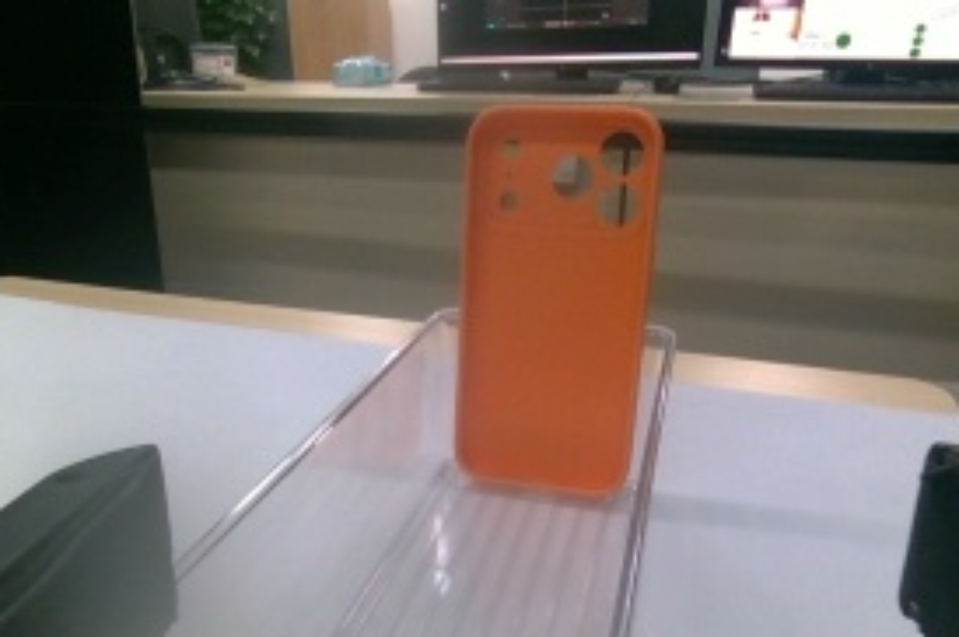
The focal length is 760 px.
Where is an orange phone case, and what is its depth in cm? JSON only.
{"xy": [565, 159], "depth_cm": 29.2}
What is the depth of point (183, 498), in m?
0.33
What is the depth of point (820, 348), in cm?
148.9
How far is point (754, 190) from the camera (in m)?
1.40
